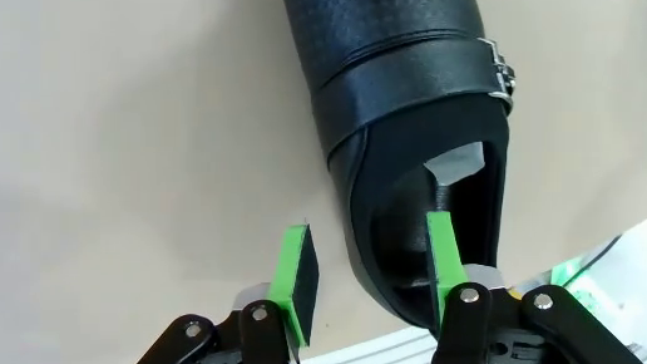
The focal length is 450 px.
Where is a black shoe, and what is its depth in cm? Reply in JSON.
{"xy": [409, 85], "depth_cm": 15.6}
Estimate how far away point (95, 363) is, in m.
0.244
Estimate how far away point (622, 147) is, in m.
0.325
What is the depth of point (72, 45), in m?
0.187
